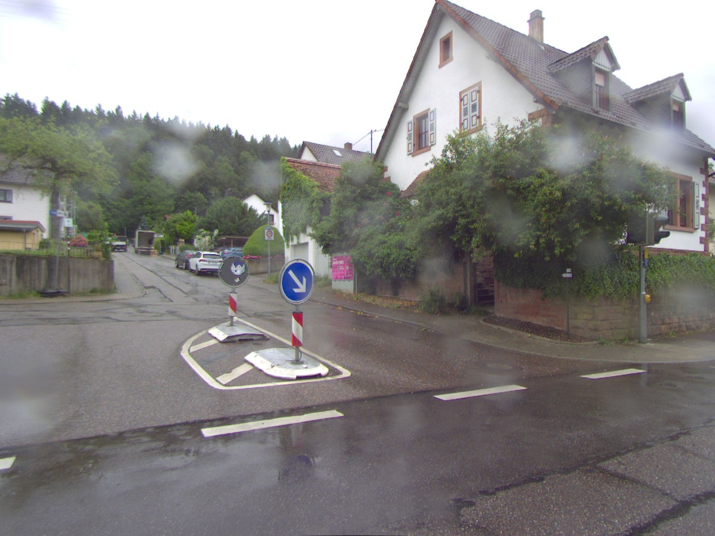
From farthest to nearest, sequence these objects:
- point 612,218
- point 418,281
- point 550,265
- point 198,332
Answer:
point 418,281, point 550,265, point 612,218, point 198,332

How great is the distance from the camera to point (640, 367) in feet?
35.1

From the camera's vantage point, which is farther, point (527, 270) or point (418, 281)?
point (418, 281)

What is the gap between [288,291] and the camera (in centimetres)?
665

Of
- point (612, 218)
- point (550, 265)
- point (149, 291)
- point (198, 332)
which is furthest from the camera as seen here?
point (149, 291)

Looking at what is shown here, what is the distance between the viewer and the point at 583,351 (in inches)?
356

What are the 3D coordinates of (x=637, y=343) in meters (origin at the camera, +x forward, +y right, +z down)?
(10.03, 6.40, 1.66)

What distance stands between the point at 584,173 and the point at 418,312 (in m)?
5.77

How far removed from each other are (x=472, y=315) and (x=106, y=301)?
1134cm

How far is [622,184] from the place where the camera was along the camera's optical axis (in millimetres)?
9667

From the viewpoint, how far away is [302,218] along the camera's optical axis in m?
23.7

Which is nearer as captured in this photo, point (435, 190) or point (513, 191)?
point (513, 191)

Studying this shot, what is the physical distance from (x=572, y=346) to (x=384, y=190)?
10.1 meters

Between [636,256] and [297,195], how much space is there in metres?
17.2

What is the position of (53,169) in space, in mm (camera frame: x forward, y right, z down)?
(19208, -13256, -4132)

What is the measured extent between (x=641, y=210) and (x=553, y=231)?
263cm

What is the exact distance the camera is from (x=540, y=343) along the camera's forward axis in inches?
381

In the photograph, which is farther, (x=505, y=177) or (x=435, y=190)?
(x=435, y=190)

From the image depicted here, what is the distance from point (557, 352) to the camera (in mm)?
9097

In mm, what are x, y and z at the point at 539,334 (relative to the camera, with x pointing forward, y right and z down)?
(10497, 4350, 1520)

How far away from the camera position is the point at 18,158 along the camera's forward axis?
2124cm

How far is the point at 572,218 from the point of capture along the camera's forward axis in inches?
382

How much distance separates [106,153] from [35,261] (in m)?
8.73
